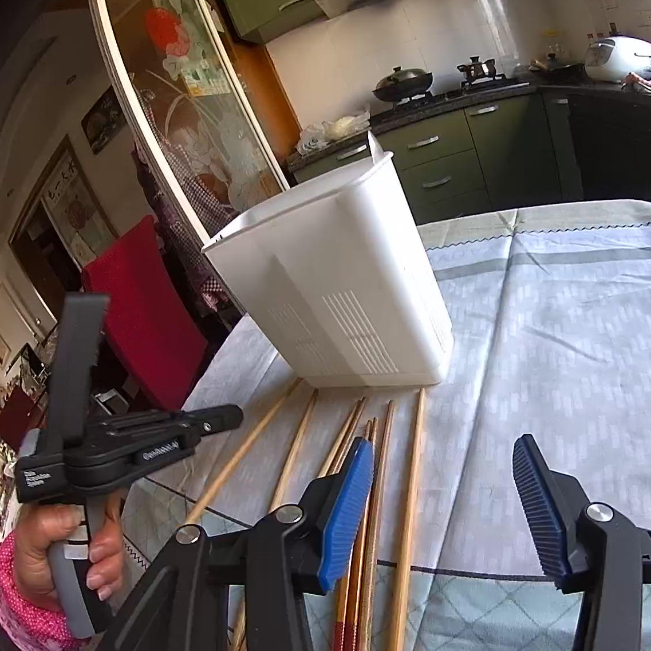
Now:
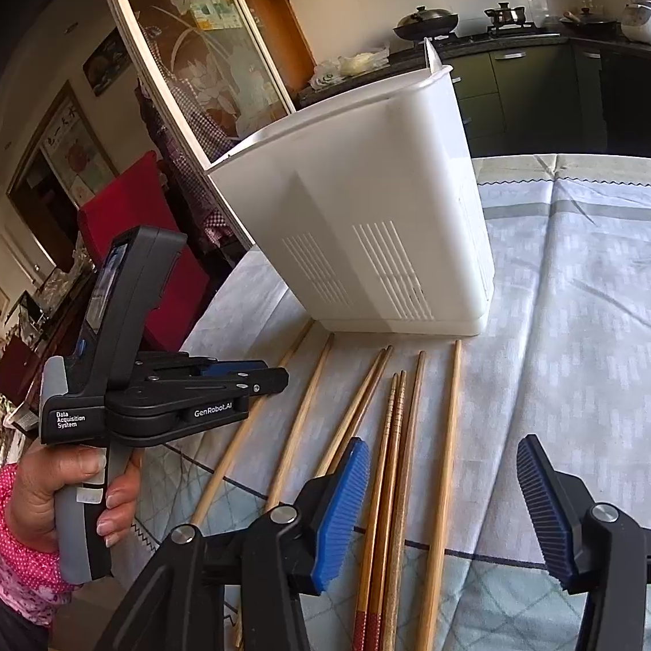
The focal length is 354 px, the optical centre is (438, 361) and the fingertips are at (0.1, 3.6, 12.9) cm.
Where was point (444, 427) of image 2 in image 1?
[409, 462]
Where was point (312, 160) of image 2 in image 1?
[286, 244]
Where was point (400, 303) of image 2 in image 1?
[369, 359]
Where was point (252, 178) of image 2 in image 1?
[240, 258]
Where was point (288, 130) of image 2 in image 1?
[266, 219]
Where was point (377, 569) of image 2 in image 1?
[353, 585]
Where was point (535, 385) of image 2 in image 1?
[487, 421]
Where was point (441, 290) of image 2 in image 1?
[399, 347]
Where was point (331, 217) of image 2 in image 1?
[304, 290]
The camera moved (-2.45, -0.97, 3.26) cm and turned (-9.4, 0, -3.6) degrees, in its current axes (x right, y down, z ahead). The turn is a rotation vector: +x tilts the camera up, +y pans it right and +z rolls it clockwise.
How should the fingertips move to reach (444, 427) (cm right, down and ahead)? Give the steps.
In image 1: (409, 462)
Lens distortion: small
Without the rotation = (409, 462) rotated by (9.4, 0, 3.6) degrees = (406, 400)
Disparity in x = 406 - 444 = -38 px
Pixels from centre = 406 - 438 = -32 px
Depth = (focal length × move right - pixels from centre × move ahead) / disparity = (354 × (-2.45) - (-32) × 3.26) / (-38) = (-867.3 - (-104.32)) / (-38) = -762.98 / (-38) = 20.1 cm
Right of the camera = (x - centre x) × depth / focal length = (444 - 438) × 20.1 / 354 = 0.3 cm
Down from the camera = (y - centre y) × depth / focal length = (427 - 361) × 20.1 / 354 = 3.7 cm
From the fingertips = (right, down, depth) - fingertips = (0.3, 3.7, 20.1) - (0.1, 3.6, 12.9) = (0.2, 0.1, 7.2) cm
Between the fingers? no
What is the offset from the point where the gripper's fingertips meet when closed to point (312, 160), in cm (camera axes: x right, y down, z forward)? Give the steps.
In image 1: (286, 244)
Lens distortion: large, but it mostly cancels out here
Without the rotation = (286, 244) rotated by (9.4, 0, 3.6) degrees = (285, 165)
Disparity in x = 285 - 312 = -27 px
Pixels from centre = 285 - 438 = -153 px
Depth = (focal length × move right - pixels from centre × move ahead) / disparity = (354 × (-2.45) - (-153) × 3.26) / (-27) = (-867.3 - (-498.78)) / (-27) = -368.52 / (-27) = 13.6 cm
Right of the camera ≈ -5.8 cm
Down from the camera ≈ -9.3 cm
From the fingertips = (right, down, depth) - fingertips = (-5.8, -9.3, 13.6) - (0.1, 3.6, 12.9) = (-5.9, -12.9, 0.7) cm
Between the fingers? no
